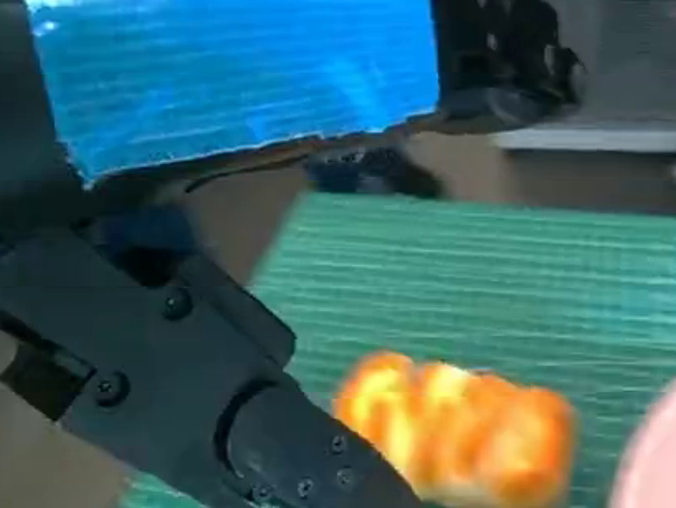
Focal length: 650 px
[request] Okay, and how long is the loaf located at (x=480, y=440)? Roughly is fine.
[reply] Approx. 11 centimetres
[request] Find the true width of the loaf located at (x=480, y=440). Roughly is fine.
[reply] Approx. 6 centimetres
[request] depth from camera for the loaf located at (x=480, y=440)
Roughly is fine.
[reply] Approx. 28 centimetres
